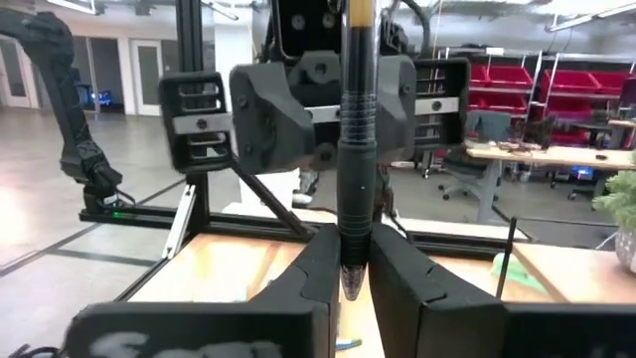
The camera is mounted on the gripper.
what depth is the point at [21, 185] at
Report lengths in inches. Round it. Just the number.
126
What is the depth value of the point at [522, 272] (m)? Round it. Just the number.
0.56
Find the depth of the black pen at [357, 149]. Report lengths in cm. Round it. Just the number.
8
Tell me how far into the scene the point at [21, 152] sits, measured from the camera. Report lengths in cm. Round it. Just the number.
426
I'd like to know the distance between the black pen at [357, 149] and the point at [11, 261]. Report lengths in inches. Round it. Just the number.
108
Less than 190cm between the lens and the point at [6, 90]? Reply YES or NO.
NO
